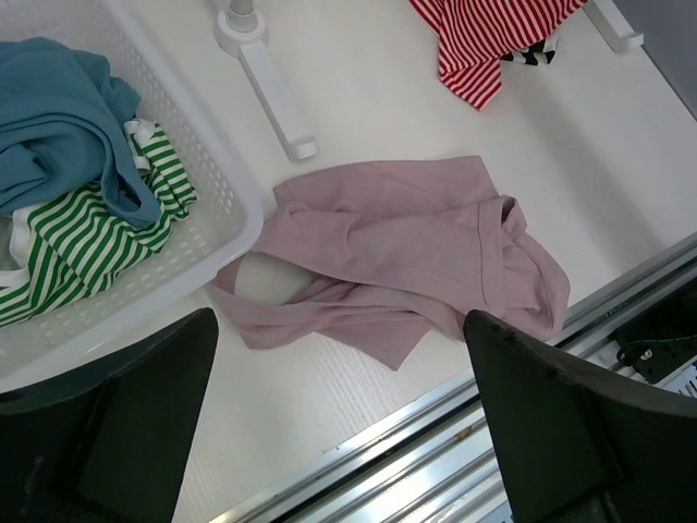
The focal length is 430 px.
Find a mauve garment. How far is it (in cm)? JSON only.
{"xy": [410, 244], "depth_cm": 43.4}
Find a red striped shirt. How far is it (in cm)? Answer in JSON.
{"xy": [477, 32], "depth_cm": 56.1}
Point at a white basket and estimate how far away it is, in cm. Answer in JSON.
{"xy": [223, 226], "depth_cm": 41.2}
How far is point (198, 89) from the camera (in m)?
0.484
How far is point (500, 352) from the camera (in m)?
0.119
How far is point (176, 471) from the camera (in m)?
0.114
